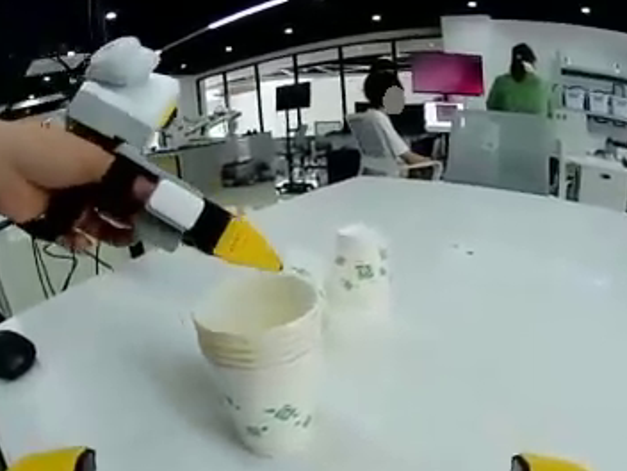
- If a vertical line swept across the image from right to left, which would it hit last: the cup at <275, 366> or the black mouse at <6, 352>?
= the black mouse
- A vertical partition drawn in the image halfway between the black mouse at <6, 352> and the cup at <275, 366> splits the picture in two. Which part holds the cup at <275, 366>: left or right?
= right
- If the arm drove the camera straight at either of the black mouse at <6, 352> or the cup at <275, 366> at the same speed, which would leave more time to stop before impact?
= the black mouse
